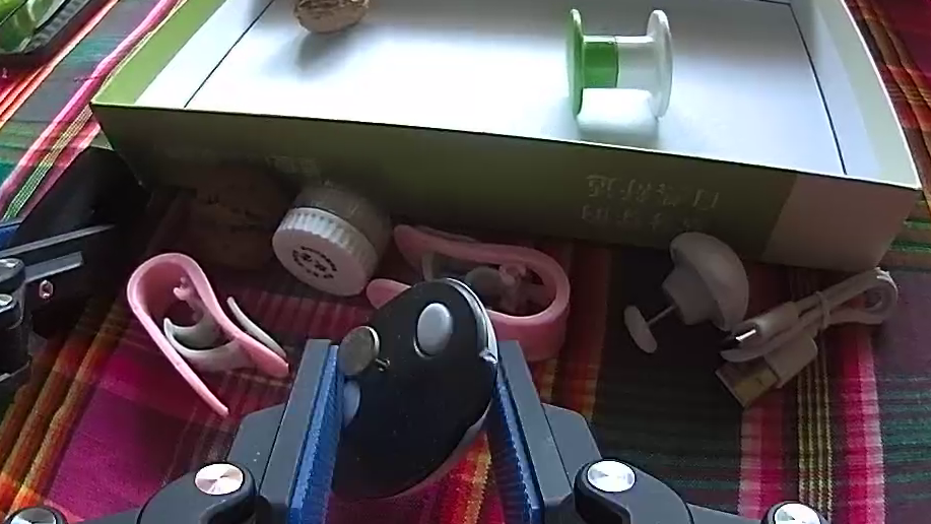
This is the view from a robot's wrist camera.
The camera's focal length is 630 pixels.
**Question:** Would the black oval remote have a smaller row number than the white knob in an image array where row 0 is the top?
**Answer:** no

**Question:** Sweeping the white round cap located at (323, 241) away from the white knob means moving it which way in the image, right or left?
**Answer:** left

**Question:** If the robot turned its wrist camera as little as possible so that the white knob just slipped out of view, would it turn left or right?
**Answer:** left

